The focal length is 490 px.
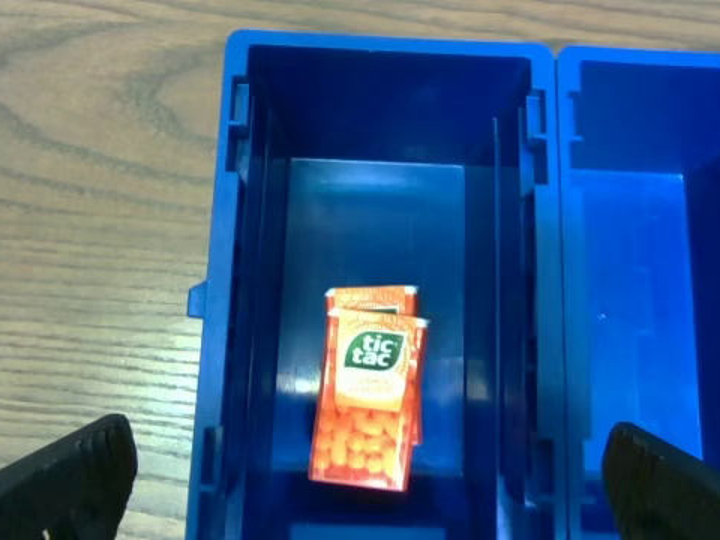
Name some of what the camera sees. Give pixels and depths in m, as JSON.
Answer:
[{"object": "blue tray", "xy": [227, 300], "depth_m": 0.131}]

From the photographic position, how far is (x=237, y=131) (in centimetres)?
14.3

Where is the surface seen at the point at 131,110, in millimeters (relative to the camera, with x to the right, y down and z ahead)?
(-109, -76, 231)

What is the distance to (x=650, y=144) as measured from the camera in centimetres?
19.6

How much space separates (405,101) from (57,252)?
0.168m

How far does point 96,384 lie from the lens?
20.9cm

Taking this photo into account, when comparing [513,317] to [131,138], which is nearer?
[513,317]

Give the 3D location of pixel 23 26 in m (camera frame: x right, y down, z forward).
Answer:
(-0.166, -0.121, 0.238)

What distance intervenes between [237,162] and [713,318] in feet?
0.654

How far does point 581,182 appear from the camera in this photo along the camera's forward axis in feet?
0.727

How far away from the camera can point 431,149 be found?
0.681 feet

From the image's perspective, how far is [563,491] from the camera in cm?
12.4

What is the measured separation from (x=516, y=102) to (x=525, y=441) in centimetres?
10.5

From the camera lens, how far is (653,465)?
77mm

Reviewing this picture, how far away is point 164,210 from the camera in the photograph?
0.222 meters

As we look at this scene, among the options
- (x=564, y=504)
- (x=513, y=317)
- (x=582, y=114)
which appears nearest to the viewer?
(x=564, y=504)

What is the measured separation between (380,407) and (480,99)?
0.362 feet

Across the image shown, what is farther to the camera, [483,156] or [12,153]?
[12,153]
